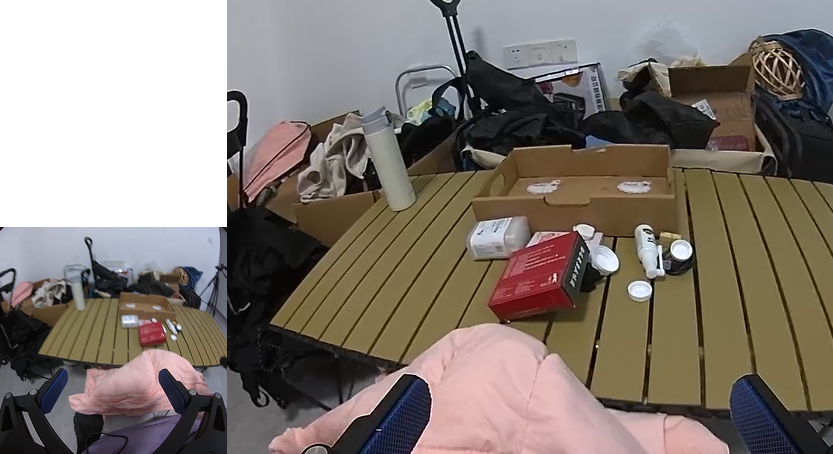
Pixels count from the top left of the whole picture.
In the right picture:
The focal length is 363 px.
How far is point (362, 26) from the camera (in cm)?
98.5
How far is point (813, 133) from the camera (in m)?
0.755
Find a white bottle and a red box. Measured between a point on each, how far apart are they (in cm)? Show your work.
White bottle: at (648, 248), depth ≈ 47.1 cm
Red box: at (543, 278), depth ≈ 39.4 cm
Gap across the image ≈ 13.4 cm
Depth gap = 47.1 − 39.4 = 7.7 cm
Straight-line distance = √(gap across the image² + depth gap²) = √(13.4² + 7.7²) = 15.5 cm
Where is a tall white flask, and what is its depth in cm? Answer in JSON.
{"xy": [389, 161], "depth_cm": 62.7}
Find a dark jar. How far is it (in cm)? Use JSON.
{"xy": [679, 268], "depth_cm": 46.5}
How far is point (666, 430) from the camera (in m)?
0.307
